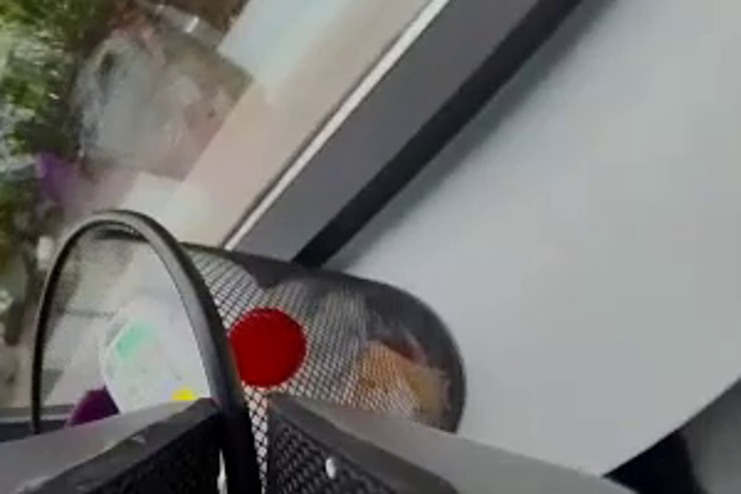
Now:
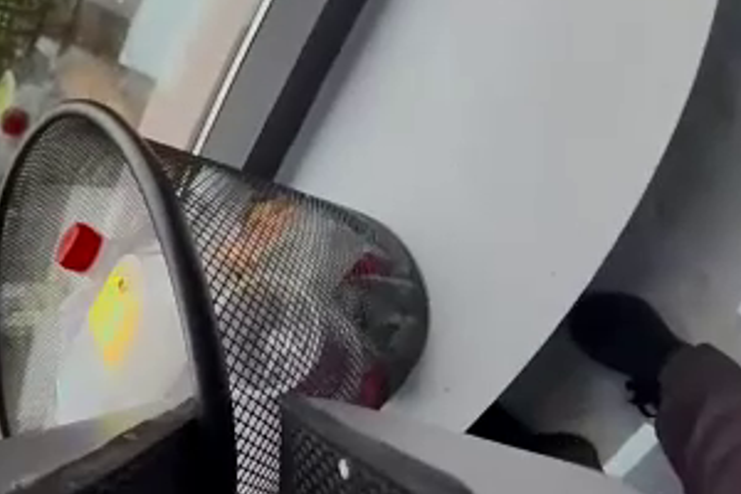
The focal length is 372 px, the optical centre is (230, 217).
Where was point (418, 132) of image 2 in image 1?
[534, 233]
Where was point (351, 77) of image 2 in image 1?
[482, 142]
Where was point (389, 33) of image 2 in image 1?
[538, 108]
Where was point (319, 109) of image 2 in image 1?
[435, 164]
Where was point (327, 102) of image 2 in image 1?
[446, 159]
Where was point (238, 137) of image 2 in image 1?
[340, 168]
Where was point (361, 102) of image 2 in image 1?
[484, 175]
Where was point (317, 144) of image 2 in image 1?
[421, 201]
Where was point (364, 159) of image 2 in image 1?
[466, 238]
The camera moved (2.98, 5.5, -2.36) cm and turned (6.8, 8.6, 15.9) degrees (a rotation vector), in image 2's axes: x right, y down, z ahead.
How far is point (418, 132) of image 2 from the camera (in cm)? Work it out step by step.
Match in image 1: (534, 233)
Lens distortion: too large to triangulate
Depth by eye ≈ 28.5 cm
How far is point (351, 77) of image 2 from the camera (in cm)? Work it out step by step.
Match in image 1: (482, 142)
Lens distortion: too large to triangulate
Depth by eye ≈ 32.8 cm
